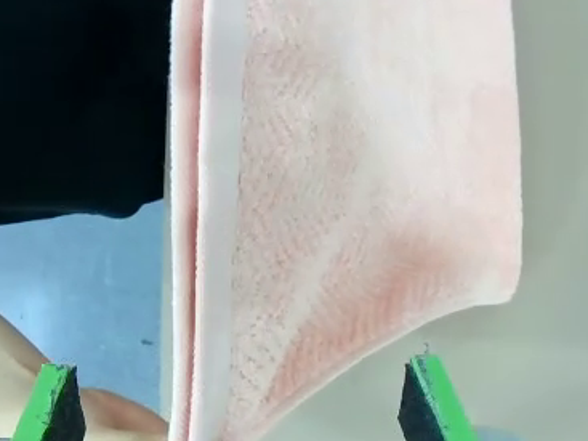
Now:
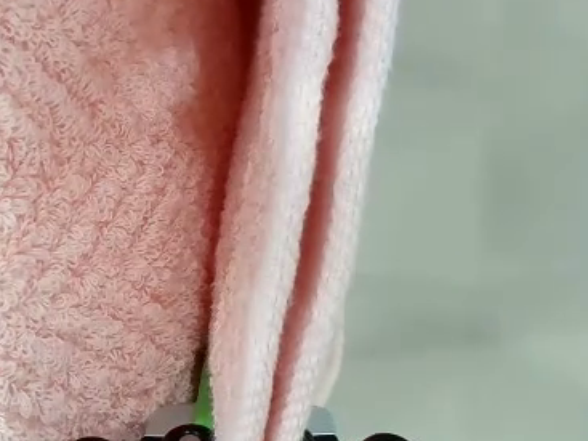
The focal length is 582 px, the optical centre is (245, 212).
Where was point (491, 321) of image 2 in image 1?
[553, 353]
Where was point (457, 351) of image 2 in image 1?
[522, 380]
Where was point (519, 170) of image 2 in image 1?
[580, 215]
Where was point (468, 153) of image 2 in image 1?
[533, 199]
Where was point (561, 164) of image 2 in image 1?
out of view
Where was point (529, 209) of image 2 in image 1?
out of view
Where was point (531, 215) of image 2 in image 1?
out of view
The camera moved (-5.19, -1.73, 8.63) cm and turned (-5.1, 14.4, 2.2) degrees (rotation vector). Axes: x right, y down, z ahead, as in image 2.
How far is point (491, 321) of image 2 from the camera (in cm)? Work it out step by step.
Match in image 1: (553, 353)
Lens distortion: too large to triangulate
Estimated depth ≈ 48.7 cm
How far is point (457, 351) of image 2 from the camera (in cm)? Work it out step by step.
Match in image 1: (522, 380)
Lens distortion: too large to triangulate
Estimated depth ≈ 49.9 cm
